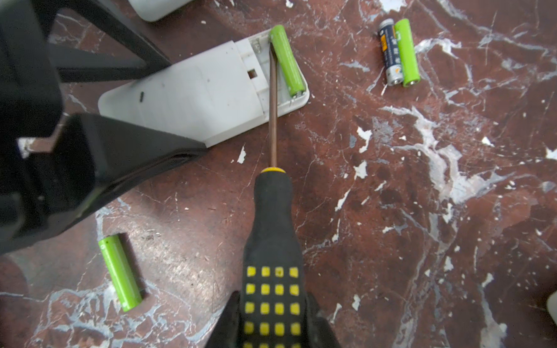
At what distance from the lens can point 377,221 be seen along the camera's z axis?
148 millimetres

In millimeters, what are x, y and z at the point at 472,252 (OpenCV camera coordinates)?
(132, 50, 151)

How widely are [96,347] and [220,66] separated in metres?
0.18

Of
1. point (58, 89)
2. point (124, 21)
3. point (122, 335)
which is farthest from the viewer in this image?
point (122, 335)

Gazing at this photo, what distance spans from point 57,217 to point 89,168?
0.02m

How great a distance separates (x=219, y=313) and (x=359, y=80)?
17.8cm

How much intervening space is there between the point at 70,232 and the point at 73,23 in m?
0.14

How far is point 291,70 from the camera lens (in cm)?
13.8

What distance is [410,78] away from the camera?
15.4 centimetres

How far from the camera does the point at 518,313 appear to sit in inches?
5.82

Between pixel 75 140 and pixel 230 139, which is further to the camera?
pixel 230 139

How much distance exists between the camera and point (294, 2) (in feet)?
0.54

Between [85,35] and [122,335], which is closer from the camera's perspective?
[122,335]

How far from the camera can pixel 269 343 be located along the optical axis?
0.06 m

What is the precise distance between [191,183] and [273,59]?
0.311ft

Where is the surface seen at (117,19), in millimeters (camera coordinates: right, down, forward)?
(-74, -67, 97)

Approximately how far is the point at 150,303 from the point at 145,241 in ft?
0.12

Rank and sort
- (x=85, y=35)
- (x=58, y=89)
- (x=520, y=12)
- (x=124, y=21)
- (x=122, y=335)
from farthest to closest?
(x=520, y=12) → (x=85, y=35) → (x=122, y=335) → (x=124, y=21) → (x=58, y=89)

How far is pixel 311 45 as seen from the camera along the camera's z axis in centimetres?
16.1

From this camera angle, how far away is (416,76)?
15.4 cm

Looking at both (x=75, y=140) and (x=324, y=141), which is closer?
(x=75, y=140)

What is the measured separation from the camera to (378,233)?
14.7 centimetres

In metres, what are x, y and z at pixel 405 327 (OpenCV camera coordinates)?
(0.083, 0.094, 0.141)
